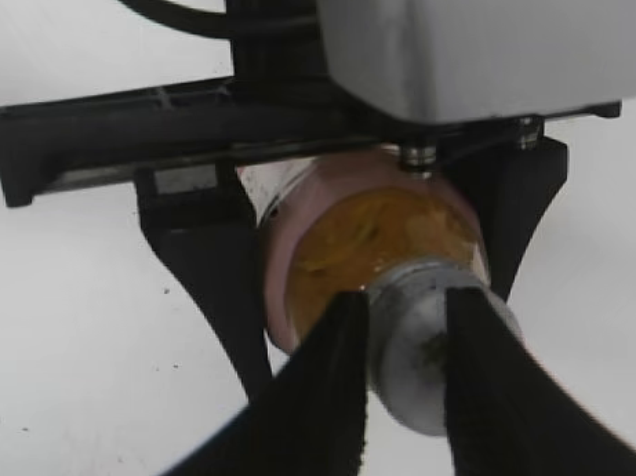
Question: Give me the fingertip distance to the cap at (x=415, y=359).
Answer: 0.9 centimetres

